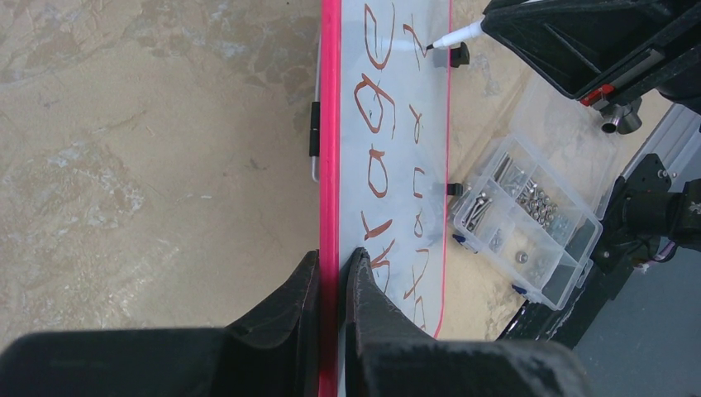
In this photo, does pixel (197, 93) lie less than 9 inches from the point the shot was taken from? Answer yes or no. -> No.
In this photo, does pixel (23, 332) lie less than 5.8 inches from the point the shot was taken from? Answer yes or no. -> No.
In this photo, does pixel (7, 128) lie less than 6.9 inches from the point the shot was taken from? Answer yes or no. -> No.
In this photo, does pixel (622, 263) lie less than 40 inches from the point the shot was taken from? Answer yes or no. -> Yes.
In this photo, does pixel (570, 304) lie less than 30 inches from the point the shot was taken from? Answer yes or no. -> Yes.
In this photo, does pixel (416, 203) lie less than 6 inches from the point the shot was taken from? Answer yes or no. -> No.
